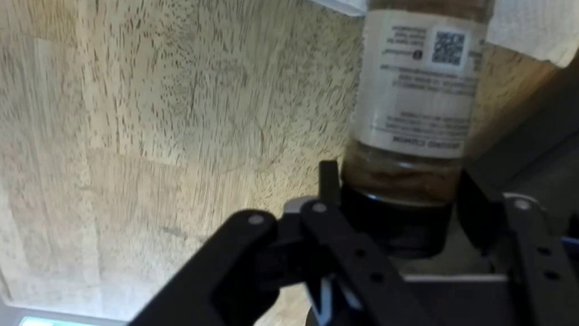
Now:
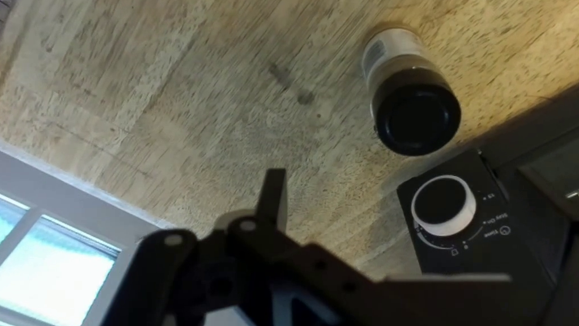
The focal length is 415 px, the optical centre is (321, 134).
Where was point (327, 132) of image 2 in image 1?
hidden
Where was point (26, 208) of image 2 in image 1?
hidden
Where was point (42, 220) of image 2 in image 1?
hidden
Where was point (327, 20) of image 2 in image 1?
[181, 193]
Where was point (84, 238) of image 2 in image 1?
hidden
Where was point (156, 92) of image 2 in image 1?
[99, 261]
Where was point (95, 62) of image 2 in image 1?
[47, 256]
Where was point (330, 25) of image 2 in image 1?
[186, 195]
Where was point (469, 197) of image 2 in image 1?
hidden
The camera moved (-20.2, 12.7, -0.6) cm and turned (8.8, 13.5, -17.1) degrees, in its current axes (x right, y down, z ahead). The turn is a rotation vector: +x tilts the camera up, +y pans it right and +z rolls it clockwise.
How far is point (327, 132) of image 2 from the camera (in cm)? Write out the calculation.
Same point in image 1: hidden, so can't triangulate
Depth by eye: about 33.9 cm
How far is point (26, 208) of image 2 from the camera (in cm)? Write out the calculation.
Same point in image 1: hidden, so can't triangulate
Depth by eye: about 111.0 cm
